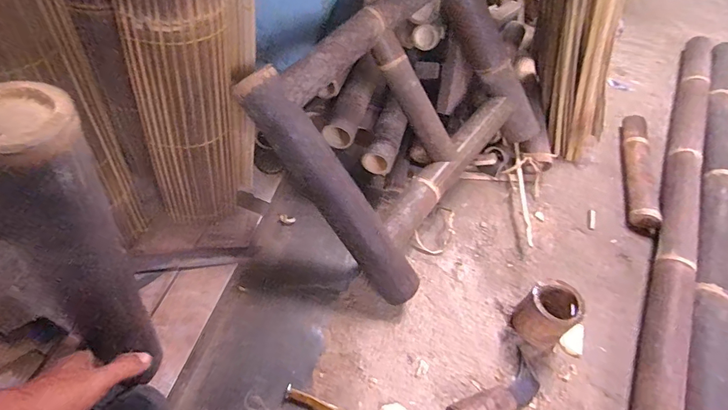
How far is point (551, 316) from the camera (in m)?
0.71
